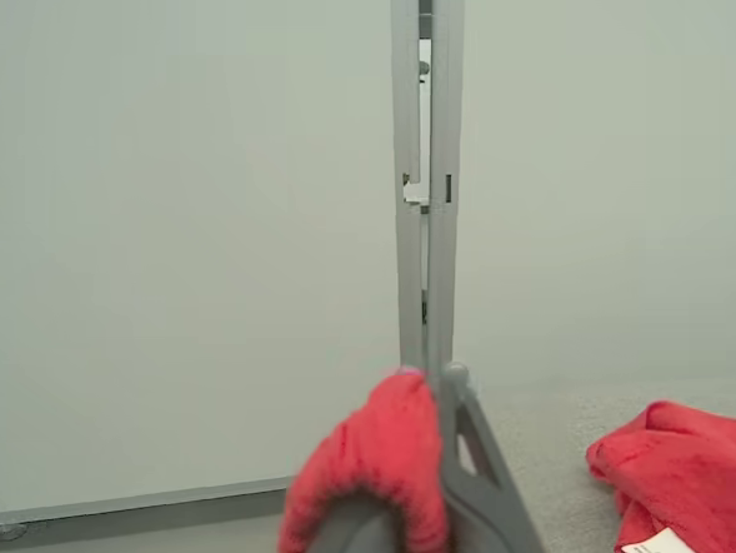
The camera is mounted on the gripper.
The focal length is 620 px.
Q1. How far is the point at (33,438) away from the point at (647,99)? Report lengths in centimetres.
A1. 90.6

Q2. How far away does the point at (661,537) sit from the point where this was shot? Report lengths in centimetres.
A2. 29.9

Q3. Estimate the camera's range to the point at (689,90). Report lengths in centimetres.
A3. 78.9

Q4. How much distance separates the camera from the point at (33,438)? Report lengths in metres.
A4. 0.800

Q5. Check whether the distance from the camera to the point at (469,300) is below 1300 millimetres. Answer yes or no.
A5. Yes.

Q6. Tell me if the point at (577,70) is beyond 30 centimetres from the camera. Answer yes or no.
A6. Yes.

